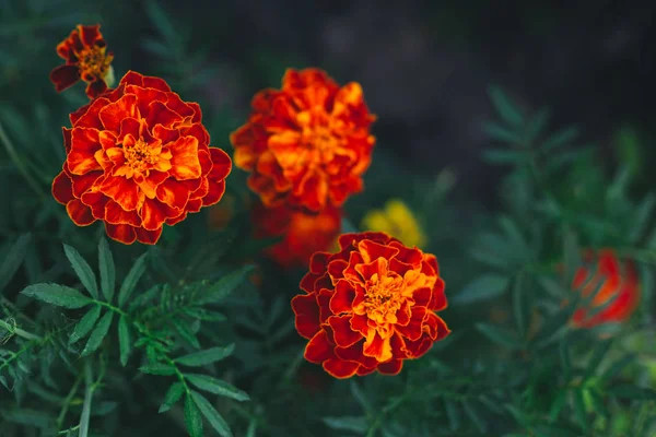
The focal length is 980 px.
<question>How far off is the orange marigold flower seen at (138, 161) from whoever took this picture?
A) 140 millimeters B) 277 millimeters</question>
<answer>B) 277 millimeters</answer>
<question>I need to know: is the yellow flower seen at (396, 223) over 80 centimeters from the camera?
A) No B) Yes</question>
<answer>A) No</answer>
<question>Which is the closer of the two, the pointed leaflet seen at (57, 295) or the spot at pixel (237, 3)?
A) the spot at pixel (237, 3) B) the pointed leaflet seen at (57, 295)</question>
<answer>B) the pointed leaflet seen at (57, 295)</answer>
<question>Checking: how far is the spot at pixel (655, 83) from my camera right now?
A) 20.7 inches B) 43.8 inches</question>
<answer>A) 20.7 inches</answer>
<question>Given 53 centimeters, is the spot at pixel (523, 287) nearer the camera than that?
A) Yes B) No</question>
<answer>A) Yes</answer>
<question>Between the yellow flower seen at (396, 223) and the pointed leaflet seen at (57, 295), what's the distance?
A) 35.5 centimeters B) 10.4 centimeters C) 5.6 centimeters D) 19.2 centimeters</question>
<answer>D) 19.2 centimeters</answer>
